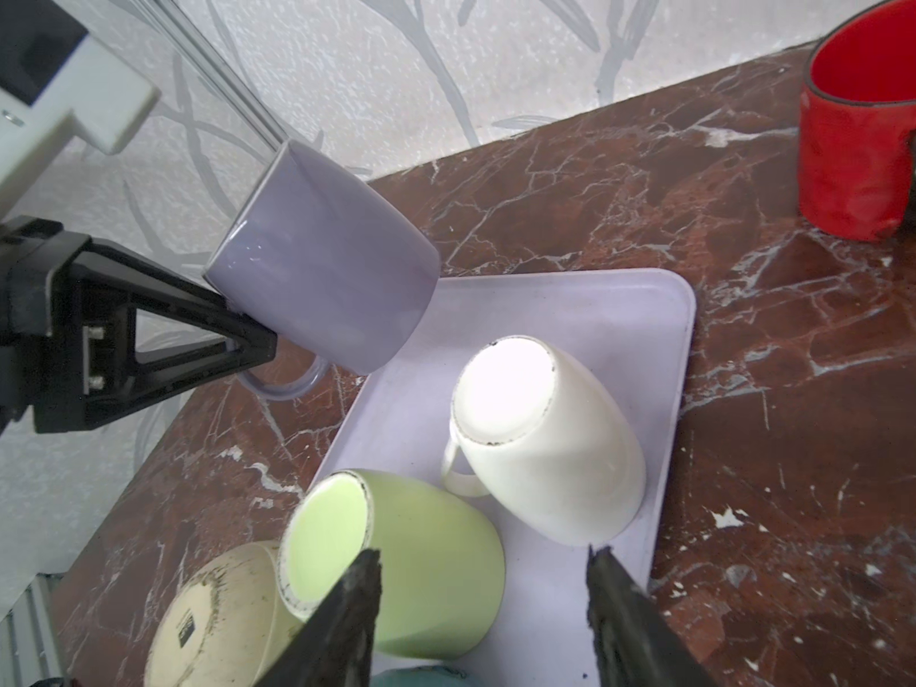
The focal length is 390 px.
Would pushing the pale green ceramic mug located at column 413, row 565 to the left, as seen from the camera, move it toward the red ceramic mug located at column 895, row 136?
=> No
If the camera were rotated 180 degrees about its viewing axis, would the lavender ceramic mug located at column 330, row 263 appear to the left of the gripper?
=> No
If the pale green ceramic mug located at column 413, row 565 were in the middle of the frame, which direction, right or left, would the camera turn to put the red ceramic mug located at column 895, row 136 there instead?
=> Right
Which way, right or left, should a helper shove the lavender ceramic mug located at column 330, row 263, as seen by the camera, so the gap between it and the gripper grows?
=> Left
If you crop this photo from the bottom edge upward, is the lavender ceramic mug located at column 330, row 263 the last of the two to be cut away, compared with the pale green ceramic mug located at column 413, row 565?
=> Yes
